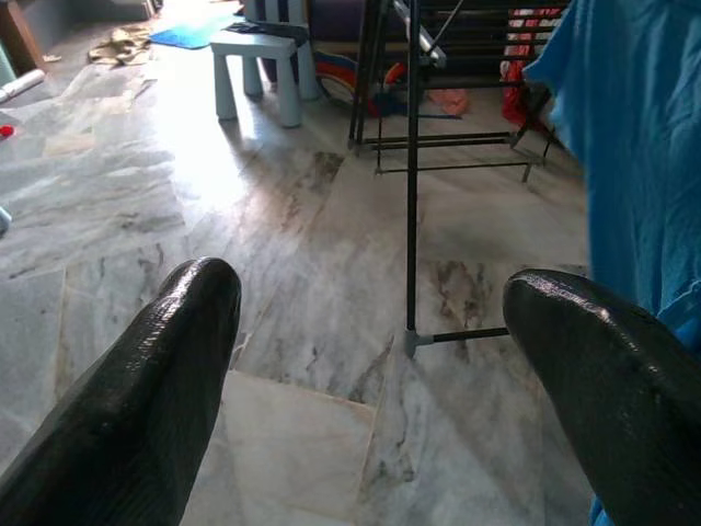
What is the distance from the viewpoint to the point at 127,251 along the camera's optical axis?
1141 mm

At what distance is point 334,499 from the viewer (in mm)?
742

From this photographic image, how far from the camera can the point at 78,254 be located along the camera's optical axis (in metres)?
1.130

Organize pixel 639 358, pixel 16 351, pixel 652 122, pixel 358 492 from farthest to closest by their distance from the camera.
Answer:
pixel 16 351, pixel 358 492, pixel 652 122, pixel 639 358

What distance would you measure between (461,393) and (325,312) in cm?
34.2

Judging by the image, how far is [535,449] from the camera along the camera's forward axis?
0.812m

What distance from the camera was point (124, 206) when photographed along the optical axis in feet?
4.176

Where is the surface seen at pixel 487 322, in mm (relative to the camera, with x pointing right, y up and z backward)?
(302, -137, -1013)

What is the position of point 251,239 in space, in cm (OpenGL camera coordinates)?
(-27.8, 6.1, -118.8)

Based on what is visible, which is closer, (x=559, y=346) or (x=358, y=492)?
(x=559, y=346)

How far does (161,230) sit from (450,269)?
0.779 metres

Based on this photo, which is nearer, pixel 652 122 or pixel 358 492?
pixel 652 122

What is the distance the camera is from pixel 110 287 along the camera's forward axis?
105.1 cm

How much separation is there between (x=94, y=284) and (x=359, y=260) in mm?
644

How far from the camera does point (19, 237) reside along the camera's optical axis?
1172 millimetres

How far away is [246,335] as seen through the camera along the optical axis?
964mm

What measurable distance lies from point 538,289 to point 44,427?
0.282 feet

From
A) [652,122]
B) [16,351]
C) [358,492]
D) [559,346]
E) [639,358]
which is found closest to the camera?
[639,358]

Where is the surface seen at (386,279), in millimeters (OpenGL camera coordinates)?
(76, -43, -1098)

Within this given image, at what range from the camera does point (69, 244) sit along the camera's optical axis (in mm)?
1152

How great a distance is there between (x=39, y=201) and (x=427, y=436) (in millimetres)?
1250

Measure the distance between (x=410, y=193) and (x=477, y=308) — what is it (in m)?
0.383
